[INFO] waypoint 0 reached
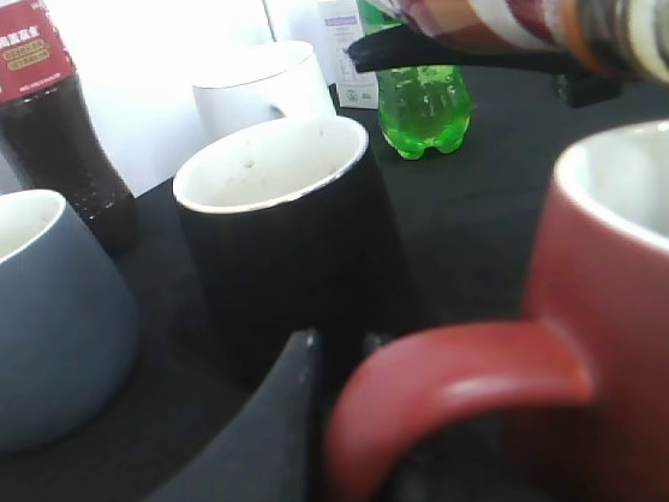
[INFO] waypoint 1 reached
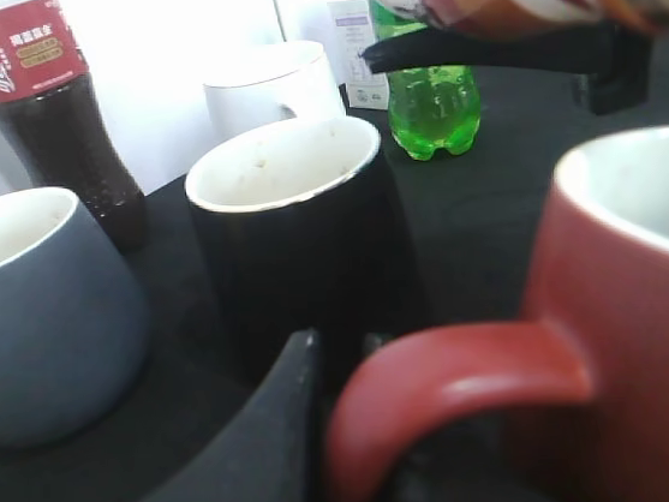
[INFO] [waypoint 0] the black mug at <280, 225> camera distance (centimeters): 19.8
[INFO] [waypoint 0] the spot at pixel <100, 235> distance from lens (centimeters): 34.6
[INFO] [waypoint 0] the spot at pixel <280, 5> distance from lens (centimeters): 49.0
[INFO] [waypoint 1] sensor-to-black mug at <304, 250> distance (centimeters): 20.2
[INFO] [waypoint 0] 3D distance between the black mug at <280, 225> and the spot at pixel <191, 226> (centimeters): 3.7
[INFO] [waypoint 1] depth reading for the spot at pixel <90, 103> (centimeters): 33.1
